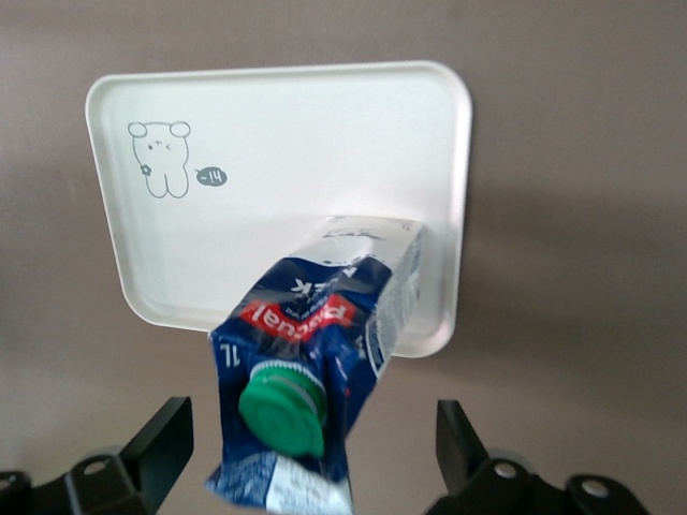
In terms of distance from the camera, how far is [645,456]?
32.8 cm

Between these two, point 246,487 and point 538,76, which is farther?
point 538,76

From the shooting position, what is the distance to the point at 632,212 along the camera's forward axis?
0.275 m

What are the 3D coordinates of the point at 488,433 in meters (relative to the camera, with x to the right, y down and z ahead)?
(0.124, 0.151, 0.357)

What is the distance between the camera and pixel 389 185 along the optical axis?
0.309 meters

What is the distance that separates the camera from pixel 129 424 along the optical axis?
47.1 centimetres

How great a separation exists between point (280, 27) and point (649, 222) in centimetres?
28.7

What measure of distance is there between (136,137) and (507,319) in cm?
33.8

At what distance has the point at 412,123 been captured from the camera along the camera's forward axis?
0.953 ft

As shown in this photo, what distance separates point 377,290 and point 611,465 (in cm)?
29.6

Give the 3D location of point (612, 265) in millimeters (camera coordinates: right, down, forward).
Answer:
(187, 4, 289)

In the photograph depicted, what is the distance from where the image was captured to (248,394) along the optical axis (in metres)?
0.147

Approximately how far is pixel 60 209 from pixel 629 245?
0.485 m

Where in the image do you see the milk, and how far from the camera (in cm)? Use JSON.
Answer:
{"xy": [322, 322], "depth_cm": 16.1}

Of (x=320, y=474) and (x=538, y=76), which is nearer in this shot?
(x=320, y=474)

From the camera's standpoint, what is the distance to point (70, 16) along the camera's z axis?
332 mm

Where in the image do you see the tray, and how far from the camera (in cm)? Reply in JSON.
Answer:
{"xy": [279, 161], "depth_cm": 32.5}

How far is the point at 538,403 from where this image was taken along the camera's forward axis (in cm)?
33.7

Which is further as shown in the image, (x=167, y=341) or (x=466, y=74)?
(x=167, y=341)
